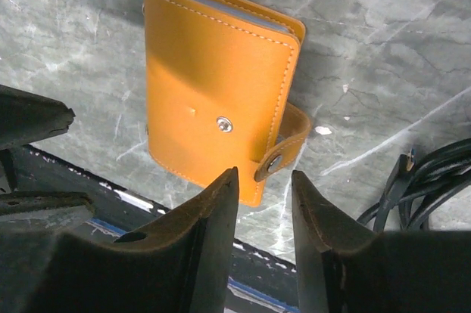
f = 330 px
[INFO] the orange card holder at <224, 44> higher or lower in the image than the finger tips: Higher.
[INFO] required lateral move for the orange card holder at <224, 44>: Left.
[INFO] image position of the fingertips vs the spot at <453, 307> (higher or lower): Higher.
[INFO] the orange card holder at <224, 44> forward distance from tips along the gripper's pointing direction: 2.8 centimetres.
